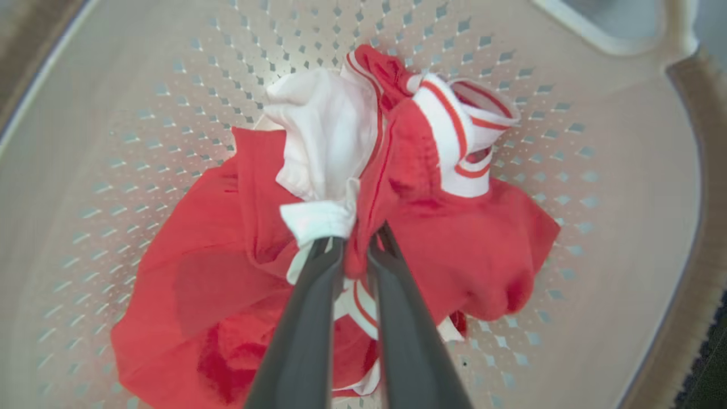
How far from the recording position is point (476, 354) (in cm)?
15.2

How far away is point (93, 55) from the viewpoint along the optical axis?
98mm

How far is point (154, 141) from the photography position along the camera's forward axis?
0.488 feet

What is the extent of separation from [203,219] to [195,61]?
0.292ft

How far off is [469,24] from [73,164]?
0.19 meters

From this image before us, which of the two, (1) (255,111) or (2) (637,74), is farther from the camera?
(1) (255,111)

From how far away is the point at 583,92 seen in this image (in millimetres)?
121

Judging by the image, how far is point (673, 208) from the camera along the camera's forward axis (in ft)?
0.32

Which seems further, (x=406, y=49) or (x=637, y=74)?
(x=406, y=49)

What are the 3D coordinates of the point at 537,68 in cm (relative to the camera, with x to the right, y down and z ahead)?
(8.3, -6.2, 13.1)

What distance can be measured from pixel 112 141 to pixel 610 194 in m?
0.23

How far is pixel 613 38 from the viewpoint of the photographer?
9.9 cm

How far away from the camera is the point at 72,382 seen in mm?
133

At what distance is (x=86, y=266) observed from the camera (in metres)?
0.14

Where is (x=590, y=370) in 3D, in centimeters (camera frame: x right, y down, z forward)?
(8.8, 6.7, 10.3)

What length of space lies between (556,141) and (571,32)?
0.184 feet

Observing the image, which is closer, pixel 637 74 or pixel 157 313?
pixel 637 74

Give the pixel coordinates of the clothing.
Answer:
(471, 250)
